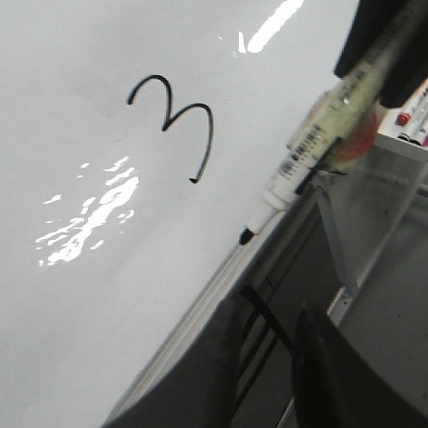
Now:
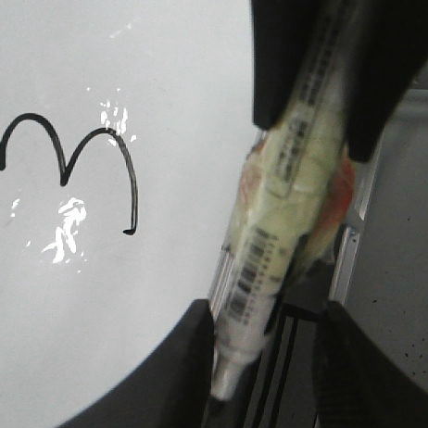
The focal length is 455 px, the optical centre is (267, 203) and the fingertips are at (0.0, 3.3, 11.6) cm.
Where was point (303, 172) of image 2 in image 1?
[353, 98]
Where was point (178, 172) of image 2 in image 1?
[241, 154]
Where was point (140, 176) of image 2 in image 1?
[214, 146]
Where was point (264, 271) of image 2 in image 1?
[310, 150]
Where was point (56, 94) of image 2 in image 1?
[182, 71]
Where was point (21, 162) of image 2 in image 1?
[143, 105]
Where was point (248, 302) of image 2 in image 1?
[294, 166]
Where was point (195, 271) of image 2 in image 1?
[227, 227]
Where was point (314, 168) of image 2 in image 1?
[360, 98]
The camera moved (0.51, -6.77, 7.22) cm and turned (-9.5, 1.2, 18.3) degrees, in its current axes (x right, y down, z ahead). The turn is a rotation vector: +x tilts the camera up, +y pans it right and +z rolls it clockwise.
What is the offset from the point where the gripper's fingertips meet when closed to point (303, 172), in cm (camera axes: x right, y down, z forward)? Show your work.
Same point in image 1: (353, 98)
Lens distortion: small
With the camera's turn undone = (353, 98) rotated by (9.5, -1.2, -18.3) degrees = (296, -6)
Disparity in y = -6 - 172 = -178 px
Pixels from centre = -6 - 203 = -209 px
Depth = (focal length * move down - pixels from centre * move ahead) / disparity = (455 * (-6.77) - (-209) * 7.22) / (-178) = (-3080.35 - (-1508.98)) / (-178) = -1571.37 / (-178) = 8.8 cm
Right of the camera = (x - centre x) * depth / focal length = (303 - 267) * 8.8 / 455 = 0.7 cm
Down from the camera = (y - centre y) * depth / focal length = (172 - 203) * 8.8 / 455 = -0.6 cm
From the fingertips = (right, down, depth) - fingertips = (0.7, -0.6, 8.8) - (0.0, 3.3, 11.6) = (0.7, -3.9, -2.8) cm
Would closing now pinch that exact spot? no
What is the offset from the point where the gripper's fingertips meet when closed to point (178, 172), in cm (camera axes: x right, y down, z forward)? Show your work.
Same point in image 1: (241, 154)
Lens distortion: small
With the camera's turn undone = (241, 154) rotated by (9.5, -1.2, -18.3) degrees = (204, 89)
Disparity in y = 89 - 172 = -83 px
Pixels from centre = 89 - 203 = -114 px
Depth = (focal length * move down - pixels from centre * move ahead) / disparity = (455 * (-6.77) - (-114) * 7.22) / (-83) = (-3080.35 - (-823.08)) / (-83) = -2257.27 / (-83) = 27.2 cm
Right of the camera = (x - centre x) * depth / focal length = (178 - 267) * 27.2 / 455 = -5.3 cm
Down from the camera = (y - centre y) * depth / focal length = (172 - 203) * 27.2 / 455 = -1.9 cm
From the fingertips = (right, down, depth) - fingertips = (-5.3, -1.9, 27.2) - (0.0, 3.3, 11.6) = (-5.3, -5.2, 15.6) cm
Would closing now pinch that exact spot? no
